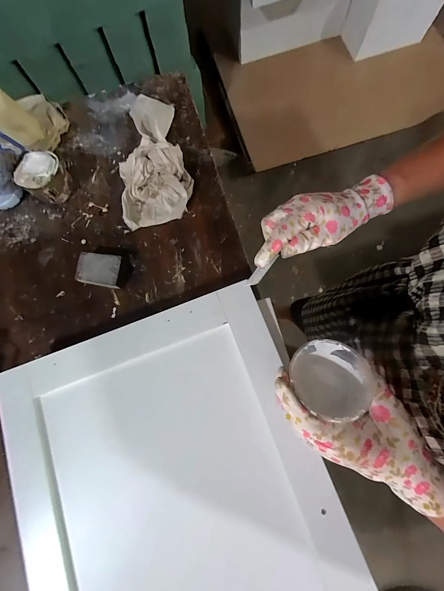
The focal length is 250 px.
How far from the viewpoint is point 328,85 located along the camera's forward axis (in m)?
1.275

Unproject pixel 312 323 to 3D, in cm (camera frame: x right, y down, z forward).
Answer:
(24.1, 7.6, 66.1)

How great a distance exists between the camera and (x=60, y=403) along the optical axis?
0.311m

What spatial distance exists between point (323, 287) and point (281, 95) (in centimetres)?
101.0

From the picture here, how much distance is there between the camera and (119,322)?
0.386 m

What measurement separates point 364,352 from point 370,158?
46.01 inches

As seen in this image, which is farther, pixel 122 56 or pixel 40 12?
pixel 122 56

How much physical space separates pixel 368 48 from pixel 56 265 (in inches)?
70.34

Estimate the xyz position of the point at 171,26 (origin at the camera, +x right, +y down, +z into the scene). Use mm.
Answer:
(-173, -916, 844)

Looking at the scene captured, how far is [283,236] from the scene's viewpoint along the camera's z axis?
0.274 m

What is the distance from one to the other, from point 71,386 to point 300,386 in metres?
0.278

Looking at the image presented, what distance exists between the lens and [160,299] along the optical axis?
38.9 cm

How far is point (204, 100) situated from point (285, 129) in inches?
19.83

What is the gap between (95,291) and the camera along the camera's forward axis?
40.1cm

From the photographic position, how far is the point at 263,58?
4.193ft

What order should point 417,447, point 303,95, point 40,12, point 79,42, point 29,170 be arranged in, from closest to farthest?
point 417,447 < point 29,170 < point 40,12 < point 79,42 < point 303,95

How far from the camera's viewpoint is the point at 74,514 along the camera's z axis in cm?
28.6

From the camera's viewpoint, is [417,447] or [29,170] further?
[29,170]

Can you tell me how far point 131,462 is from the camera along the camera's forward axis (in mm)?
301

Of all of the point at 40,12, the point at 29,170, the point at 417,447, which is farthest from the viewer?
the point at 40,12

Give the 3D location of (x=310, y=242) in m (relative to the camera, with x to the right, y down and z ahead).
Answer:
(0.100, -0.060, 0.282)

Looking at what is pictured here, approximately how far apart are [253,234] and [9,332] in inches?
42.07

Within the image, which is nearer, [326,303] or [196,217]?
[196,217]
